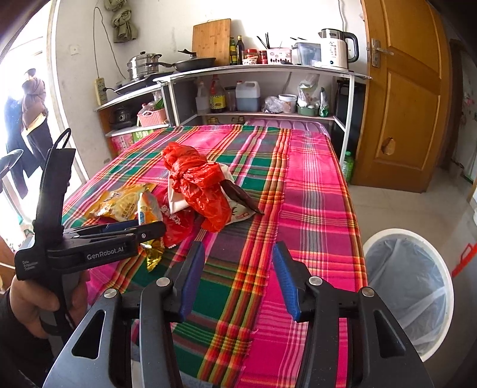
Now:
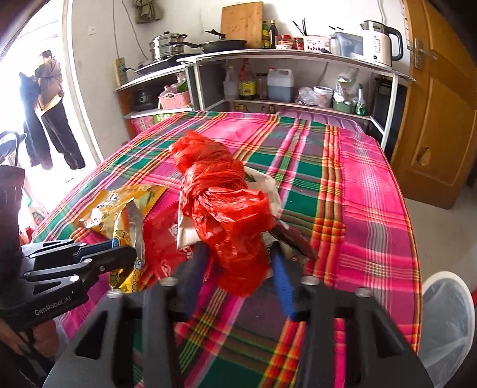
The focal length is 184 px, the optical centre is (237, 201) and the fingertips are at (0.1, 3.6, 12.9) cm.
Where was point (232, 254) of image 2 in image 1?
[206, 201]
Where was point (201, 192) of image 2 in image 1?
[184, 172]
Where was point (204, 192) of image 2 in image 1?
[186, 171]
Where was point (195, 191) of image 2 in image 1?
[181, 172]
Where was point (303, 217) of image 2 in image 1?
[254, 191]
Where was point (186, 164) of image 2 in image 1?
[173, 160]
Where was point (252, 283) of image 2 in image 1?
[217, 220]
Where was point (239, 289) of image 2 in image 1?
[212, 225]
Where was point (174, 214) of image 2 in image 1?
[165, 197]
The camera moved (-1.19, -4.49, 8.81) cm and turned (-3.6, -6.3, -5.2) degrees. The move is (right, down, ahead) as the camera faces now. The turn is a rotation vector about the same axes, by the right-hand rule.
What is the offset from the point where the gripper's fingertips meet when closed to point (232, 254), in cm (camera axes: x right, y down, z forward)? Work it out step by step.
Match in image 1: (206, 201)
Lens distortion: small
Without the rotation = (206, 201) rotated by (3.6, 6.3, 5.2) degrees = (227, 188)
Shift in y = 188 - 254 = -66 px
Pixels from centre = 188 - 201 = -13 px
Depth = (focal length * move down - pixels from centre * move ahead) / shift = (184 * (-4.49) - (-13) * 8.81) / (-66) = (-826.16 - (-114.53)) / (-66) = -711.63 / (-66) = 10.8 cm
Right of the camera: about -0.3 cm
Down from the camera: about 3.3 cm
Offset = (right, down, depth) - fingertips = (-0.3, 3.3, 10.8) - (0.1, 3.6, 12.9) = (-0.4, -0.3, -2.1) cm
Between the fingers? yes
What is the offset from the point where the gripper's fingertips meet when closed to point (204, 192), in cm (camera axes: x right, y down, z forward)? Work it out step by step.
Match in image 1: (186, 171)
Lens distortion: small
Without the rotation = (186, 171) rotated by (3.6, 6.3, 5.2) degrees = (210, 156)
Shift in y = 156 - 192 = -36 px
Pixels from centre = 156 - 201 = -45 px
Depth = (focal length * move down - pixels from centre * move ahead) / shift = (184 * (-4.49) - (-45) * 8.81) / (-36) = (-826.16 - (-396.45)) / (-36) = -429.71 / (-36) = 11.9 cm
Right of the camera = (x - centre x) * depth / focal length = (204 - 237) * 11.9 / 184 = -2.1 cm
Down from the camera = (y - centre y) * depth / focal length = (192 - 201) * 11.9 / 184 = -0.6 cm
Offset = (right, down, depth) - fingertips = (-2.1, -0.6, 11.9) - (0.1, 3.6, 12.9) = (-2.2, -4.2, -1.0) cm
Between the fingers? no
